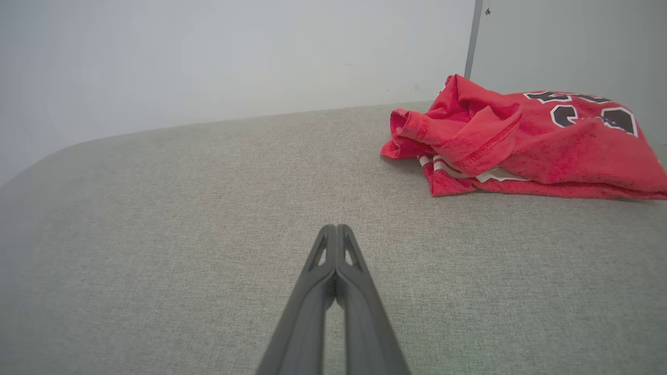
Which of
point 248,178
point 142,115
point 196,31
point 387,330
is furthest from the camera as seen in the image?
point 142,115

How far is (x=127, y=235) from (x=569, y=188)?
0.42 metres

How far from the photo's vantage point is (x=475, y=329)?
15.7cm

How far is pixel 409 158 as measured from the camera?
10.87 inches

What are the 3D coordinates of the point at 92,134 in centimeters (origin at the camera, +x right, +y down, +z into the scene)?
(-73.9, -22.3, 76.1)

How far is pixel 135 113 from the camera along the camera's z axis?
70.4 cm

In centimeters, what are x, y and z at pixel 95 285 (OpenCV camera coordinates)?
(-21.5, 7.1, 22.4)

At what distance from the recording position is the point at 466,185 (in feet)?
0.72

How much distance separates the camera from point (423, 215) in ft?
0.72

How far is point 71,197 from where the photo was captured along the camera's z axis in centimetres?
33.6

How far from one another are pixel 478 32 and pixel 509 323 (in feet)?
2.05

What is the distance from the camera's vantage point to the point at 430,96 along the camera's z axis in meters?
0.59

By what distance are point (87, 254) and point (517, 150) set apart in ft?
1.32

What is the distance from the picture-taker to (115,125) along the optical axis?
29.02 inches

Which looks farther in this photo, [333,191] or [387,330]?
[333,191]

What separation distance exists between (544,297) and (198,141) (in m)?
0.45

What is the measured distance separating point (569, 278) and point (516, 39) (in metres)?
0.61

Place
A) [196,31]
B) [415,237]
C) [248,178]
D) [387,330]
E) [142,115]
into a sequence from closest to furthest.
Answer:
[387,330] → [415,237] → [248,178] → [196,31] → [142,115]

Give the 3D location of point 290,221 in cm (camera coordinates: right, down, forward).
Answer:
(-4.0, 1.3, 23.6)

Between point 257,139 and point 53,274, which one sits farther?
point 257,139

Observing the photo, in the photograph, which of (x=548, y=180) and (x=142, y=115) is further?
(x=142, y=115)

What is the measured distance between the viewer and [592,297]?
0.517ft

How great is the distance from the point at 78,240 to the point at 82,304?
3.60 inches
